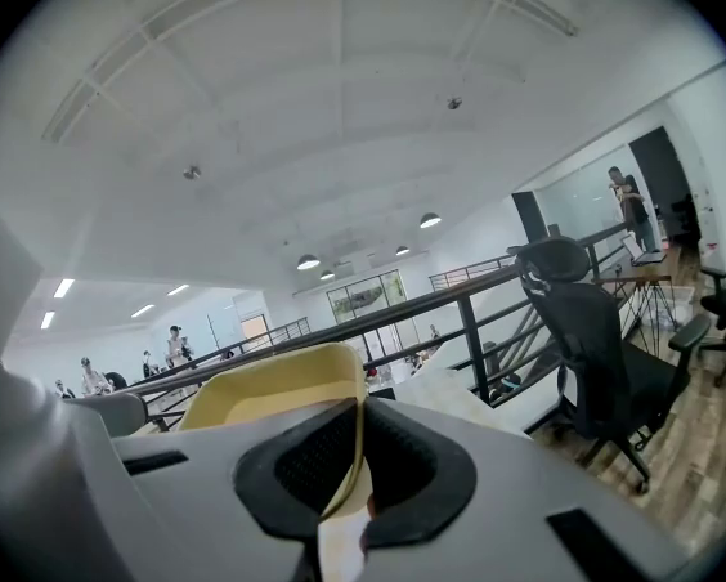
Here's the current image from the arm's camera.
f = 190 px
Input: I want to know how far the spot at [249, 201] is from the spot at [384, 139]. Use m. Return JSON.
Output: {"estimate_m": 2.89}
Input: please estimate depth for the spot at [249, 201]
Use m. Return JSON.
Output: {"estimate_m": 3.47}
Input: Let me know the depth of the spot at [225, 164]. Use m. Return JSON.
Output: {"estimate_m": 2.38}
Input: Next: depth of the spot at [307, 214] minus depth of the spot at [384, 139]. Use m. Return JSON.
Output: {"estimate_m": 1.60}
Input: Depth to the spot at [313, 165], please. Use m. Return JSON.
Output: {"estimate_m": 3.28}
Input: depth from camera for the spot at [422, 399]
Use m. Return JSON.
Output: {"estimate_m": 0.54}
